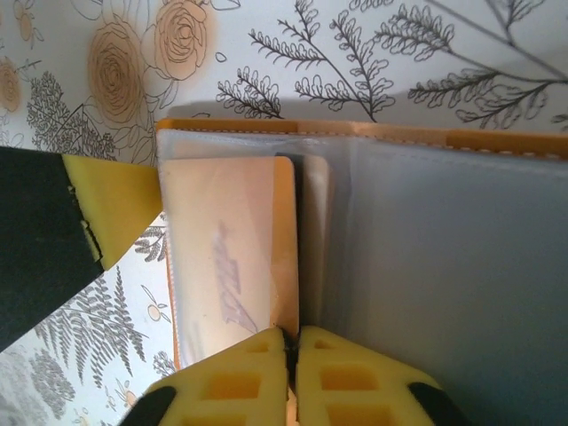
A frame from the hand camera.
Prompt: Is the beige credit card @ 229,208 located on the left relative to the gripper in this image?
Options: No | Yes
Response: Yes

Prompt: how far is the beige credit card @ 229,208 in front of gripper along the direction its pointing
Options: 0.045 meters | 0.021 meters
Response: 0.021 meters

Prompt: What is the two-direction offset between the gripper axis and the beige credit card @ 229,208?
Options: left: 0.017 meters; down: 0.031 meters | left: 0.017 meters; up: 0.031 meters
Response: left: 0.017 meters; up: 0.031 meters

